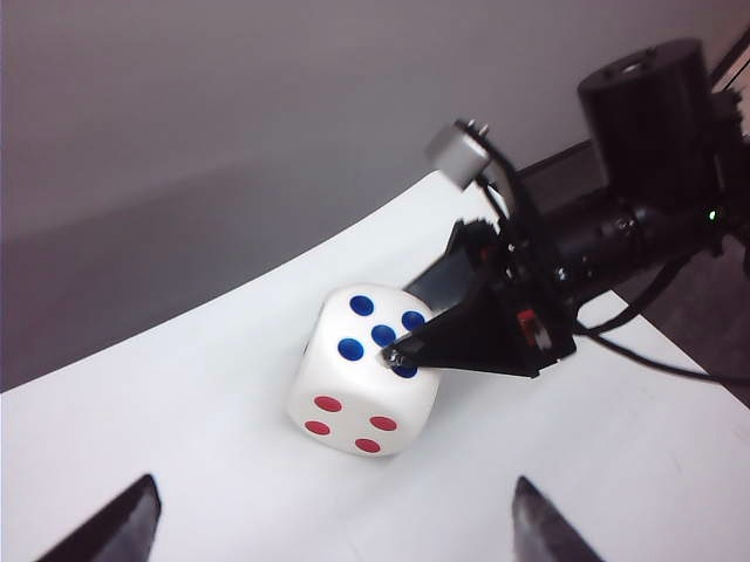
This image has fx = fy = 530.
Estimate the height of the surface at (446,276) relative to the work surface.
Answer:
91 mm
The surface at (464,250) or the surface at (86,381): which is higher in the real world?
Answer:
the surface at (464,250)
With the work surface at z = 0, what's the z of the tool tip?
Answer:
231 mm
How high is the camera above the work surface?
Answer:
325 mm
